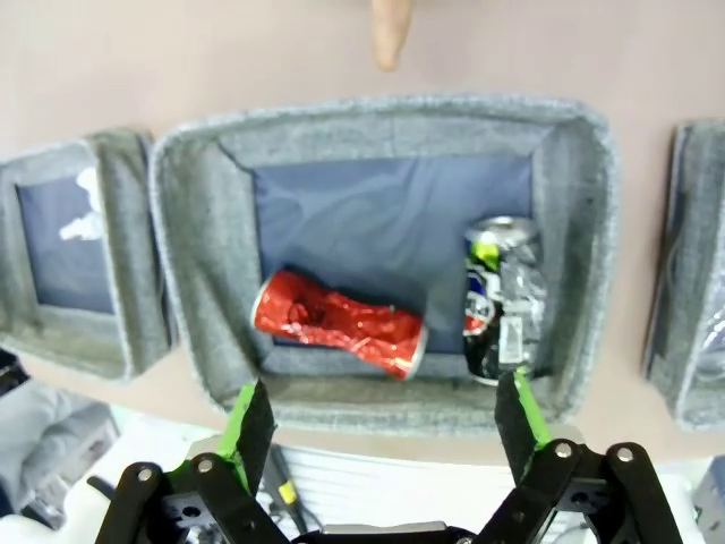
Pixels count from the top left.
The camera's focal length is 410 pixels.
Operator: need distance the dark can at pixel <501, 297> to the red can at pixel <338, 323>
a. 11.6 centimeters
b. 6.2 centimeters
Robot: a
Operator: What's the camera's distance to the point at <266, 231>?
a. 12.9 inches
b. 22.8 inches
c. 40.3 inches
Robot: a
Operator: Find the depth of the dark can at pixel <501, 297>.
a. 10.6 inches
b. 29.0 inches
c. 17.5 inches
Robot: a
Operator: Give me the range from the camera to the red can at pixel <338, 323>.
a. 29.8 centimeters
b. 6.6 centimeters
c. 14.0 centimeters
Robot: a
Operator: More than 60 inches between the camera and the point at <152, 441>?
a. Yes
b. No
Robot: b
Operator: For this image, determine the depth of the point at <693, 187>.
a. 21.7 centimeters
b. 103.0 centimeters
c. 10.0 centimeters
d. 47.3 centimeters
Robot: a
